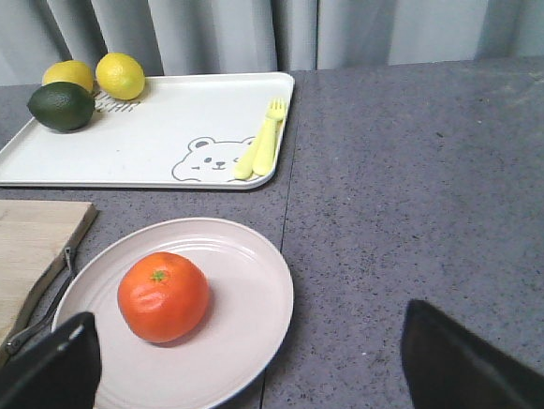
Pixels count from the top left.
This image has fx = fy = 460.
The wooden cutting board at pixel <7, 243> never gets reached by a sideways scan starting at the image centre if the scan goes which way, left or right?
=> right
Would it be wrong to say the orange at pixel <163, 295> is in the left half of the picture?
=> no
